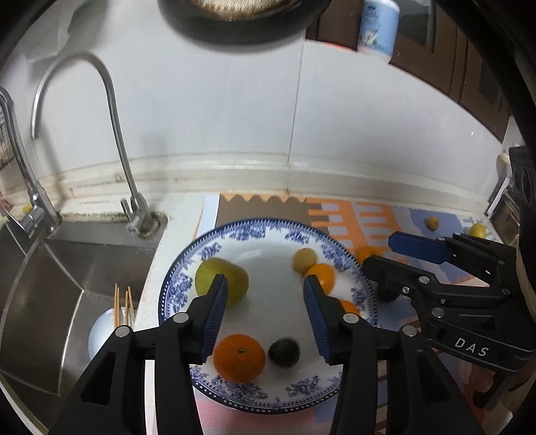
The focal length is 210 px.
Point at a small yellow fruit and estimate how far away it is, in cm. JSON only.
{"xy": [305, 259], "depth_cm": 21.3}
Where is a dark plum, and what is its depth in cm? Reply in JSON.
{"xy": [284, 351], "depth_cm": 14.8}
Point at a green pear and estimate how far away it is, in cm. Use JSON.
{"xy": [235, 278], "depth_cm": 17.0}
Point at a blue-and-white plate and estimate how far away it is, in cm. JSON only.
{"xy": [188, 271], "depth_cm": 20.4}
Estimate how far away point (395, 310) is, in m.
0.190
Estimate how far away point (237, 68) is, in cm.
21.2
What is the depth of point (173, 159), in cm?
30.1
